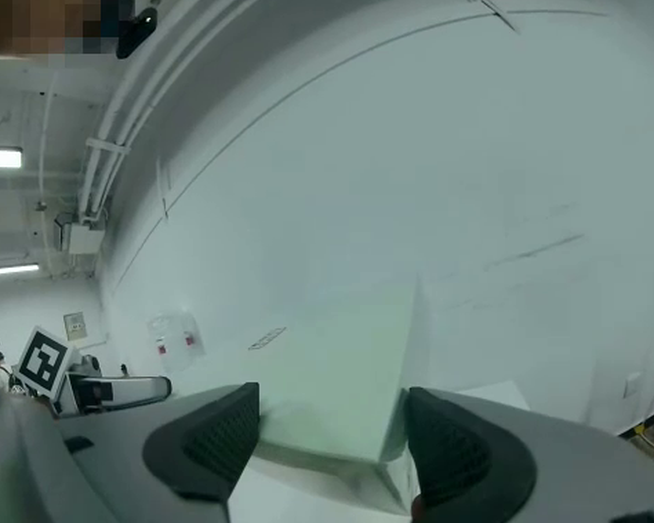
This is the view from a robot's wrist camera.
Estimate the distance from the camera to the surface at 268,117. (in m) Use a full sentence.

Relative to the camera, the surface at 268,117 sits at a depth of 0.973 meters.

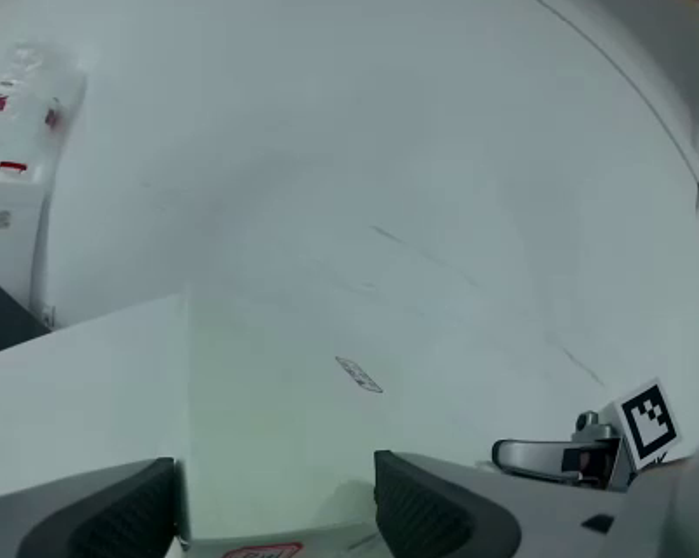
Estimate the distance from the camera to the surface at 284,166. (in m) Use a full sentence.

Relative to the camera, the surface at 284,166 sits at a depth of 0.648 meters.

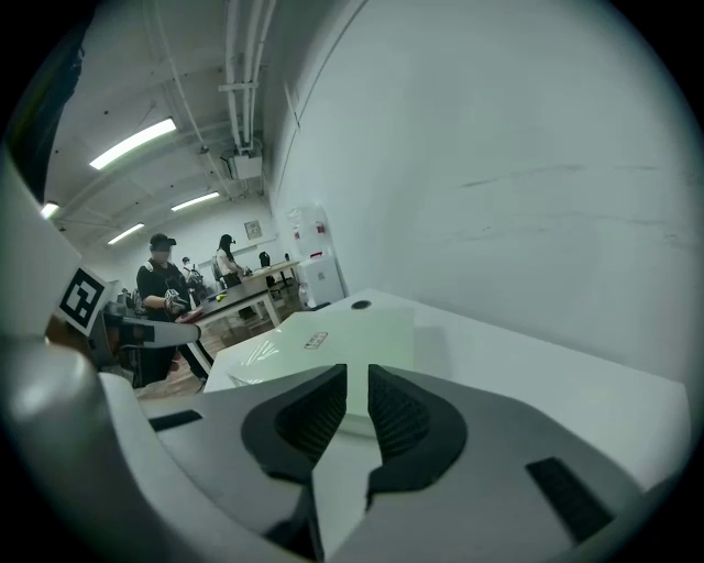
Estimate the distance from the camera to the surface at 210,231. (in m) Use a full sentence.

Relative to the camera, the surface at 210,231 sits at a depth of 4.106 meters.

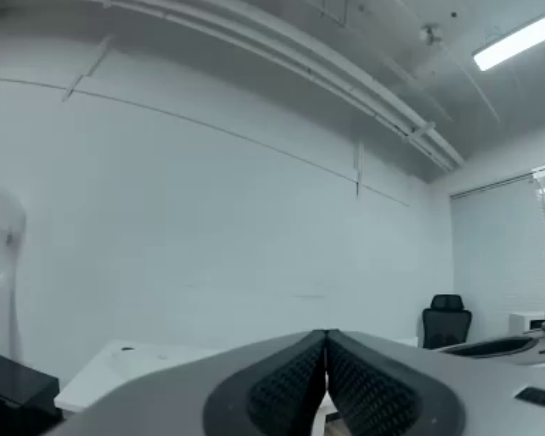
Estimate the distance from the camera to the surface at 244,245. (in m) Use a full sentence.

Relative to the camera, the surface at 244,245 sits at a depth of 1.405 meters.

